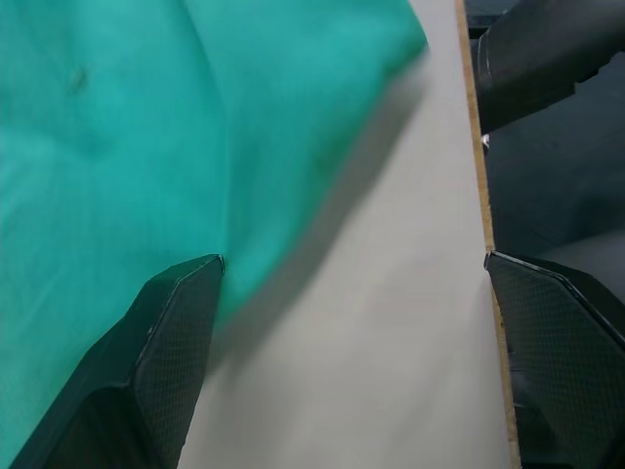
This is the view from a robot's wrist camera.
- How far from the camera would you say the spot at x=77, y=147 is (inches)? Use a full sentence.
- The z-distance from the camera to the spot at x=77, y=147 is 4.2 in.
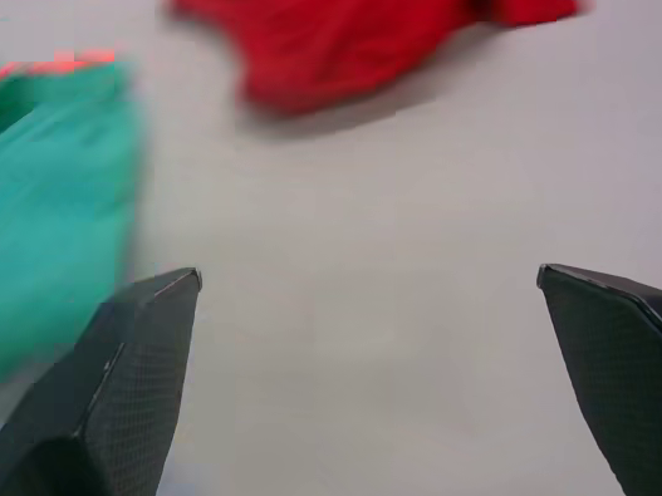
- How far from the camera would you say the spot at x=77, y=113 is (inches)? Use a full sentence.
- The z-distance from the camera to the spot at x=77, y=113 is 8.8 in.
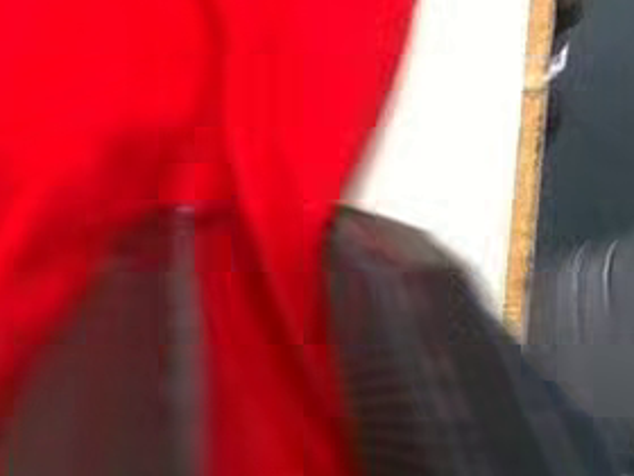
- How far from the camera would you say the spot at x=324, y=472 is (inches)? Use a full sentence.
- The z-distance from the camera to the spot at x=324, y=472 is 3.5 in.
